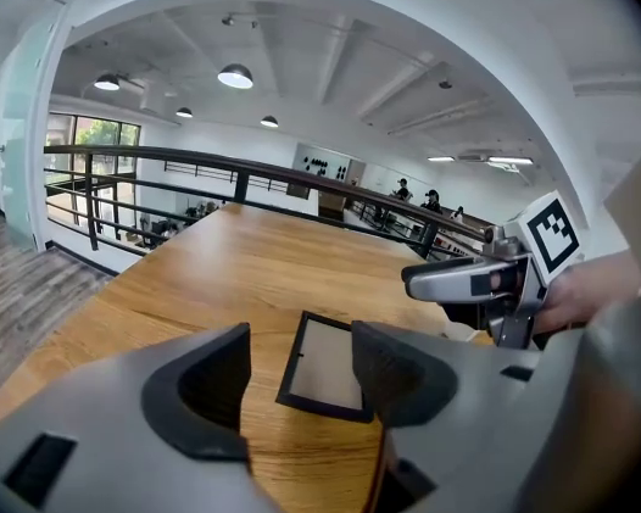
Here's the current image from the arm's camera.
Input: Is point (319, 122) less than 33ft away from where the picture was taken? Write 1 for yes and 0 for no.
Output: 1
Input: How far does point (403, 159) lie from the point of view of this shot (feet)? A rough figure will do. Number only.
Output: 18
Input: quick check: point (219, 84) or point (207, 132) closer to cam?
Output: point (219, 84)
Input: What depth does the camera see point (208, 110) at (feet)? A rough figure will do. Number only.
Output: 13
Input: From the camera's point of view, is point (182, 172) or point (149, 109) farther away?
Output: point (182, 172)
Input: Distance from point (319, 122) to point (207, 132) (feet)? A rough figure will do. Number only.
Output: 12
